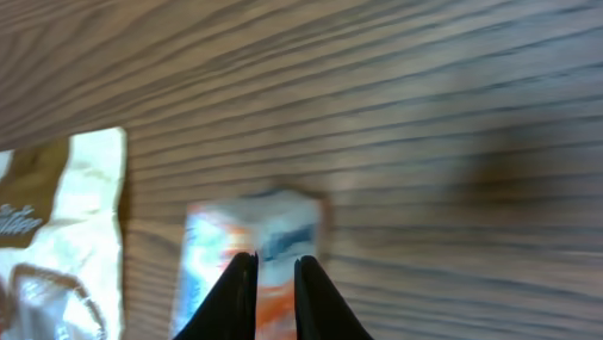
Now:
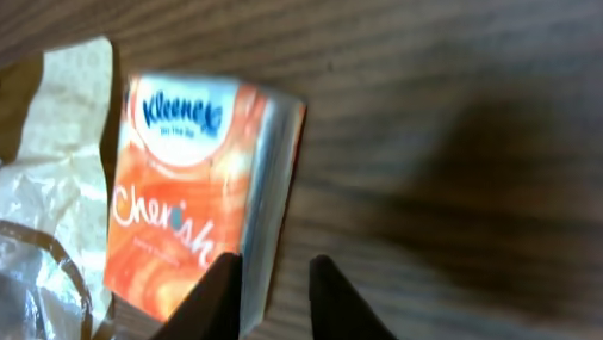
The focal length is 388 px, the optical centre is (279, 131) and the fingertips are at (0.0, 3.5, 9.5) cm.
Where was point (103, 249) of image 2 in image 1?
[117, 289]
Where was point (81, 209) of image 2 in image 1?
[100, 258]
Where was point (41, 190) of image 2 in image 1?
[70, 244]
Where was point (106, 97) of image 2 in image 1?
[120, 173]
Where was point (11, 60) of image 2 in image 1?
[44, 137]
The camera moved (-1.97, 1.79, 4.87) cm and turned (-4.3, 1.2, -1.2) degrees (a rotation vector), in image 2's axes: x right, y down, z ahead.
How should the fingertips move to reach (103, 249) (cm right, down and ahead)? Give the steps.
Match in image 1: (117, 289)
Lens distortion: small
Without the rotation = (117, 289) rotated by (4.3, -1.2, 1.2) degrees = (109, 254)
Disparity in x = 109 - 103 = 6 px, too small to triangulate
Depth by eye ≈ 15.3 cm
Right of the camera = (x - centre x) · depth / focal length = (103 - 279) · 15.3 / 388 = -6.9 cm
Down from the camera = (y - centre y) · depth / focal length = (249 - 131) · 15.3 / 388 = 4.7 cm
From the fingertips = (right, down, depth) - fingertips = (-6.9, 4.7, 15.3) - (0.0, 3.5, 9.5) = (-6.9, 1.2, 5.8) cm
Between the fingers? no
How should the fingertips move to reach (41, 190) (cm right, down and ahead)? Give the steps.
Match in image 1: (70, 244)
Lens distortion: small
Without the rotation = (70, 244) rotated by (4.3, -1.2, 1.2) degrees = (61, 210)
Disparity in x = 61 - 41 = 20 px
Pixels from centre = 61 - 279 = -218 px
Depth = (focal length · move right - pixels from centre · move ahead) / disparity = (388 · (-1.97) - (-218) · 4.87) / 20 = (-764.36 - (-1061.66)) / 20 = 297.3 / 20 = 14.9 cm
Right of the camera = (x - centre x) · depth / focal length = (41 - 279) · 14.9 / 388 = -9.1 cm
Down from the camera = (y - centre y) · depth / focal length = (190 - 131) · 14.9 / 388 = 2.3 cm
From the fingertips = (right, down, depth) - fingertips = (-9.1, 2.3, 14.9) - (0.0, 3.5, 9.5) = (-9.1, -1.2, 5.4) cm
Between the fingers? no
